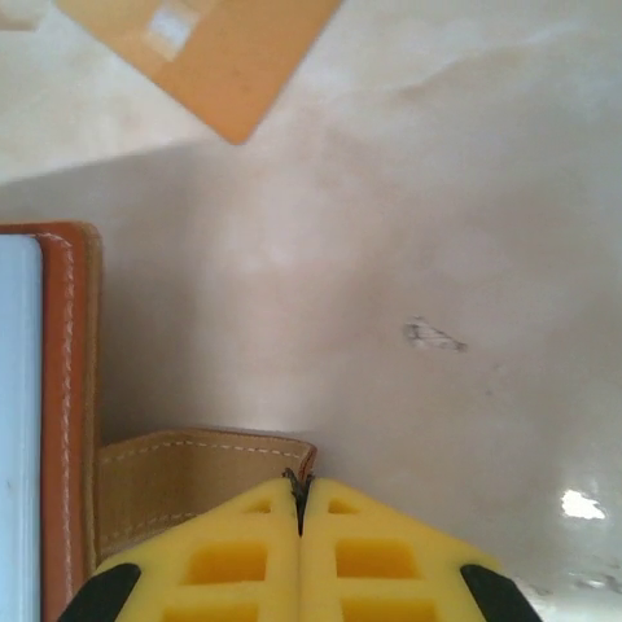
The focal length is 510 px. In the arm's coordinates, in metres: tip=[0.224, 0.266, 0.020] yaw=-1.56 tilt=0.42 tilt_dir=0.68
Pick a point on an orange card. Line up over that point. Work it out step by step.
Orange card: at (210, 53)
Going straight down, the gripper lands at: (318, 481)
Gap right in the image ≈ -0.022 m
Gap up in the image ≈ 0.085 m
Image right, in the arm's axes = (cos(yaw), sin(yaw)) = (cos(-1.56), sin(-1.56)) = (0.011, -1.000)
Image up, in the arm's axes = (-sin(yaw), cos(yaw)) = (1.000, 0.011)
Move = gap right · image right + gap up · image up = -0.022 · (0.011, -1.000) + 0.085 · (1.000, 0.011) = (0.085, 0.023) m
New position = tip + move = (0.224, 0.266) + (0.085, 0.023) = (0.309, 0.289) m
Distance to move = √(0.085² + 0.023²) = 0.088 m
Lined up before the move (within 0.02 m)? 0.088 ≥ 0.02, so no
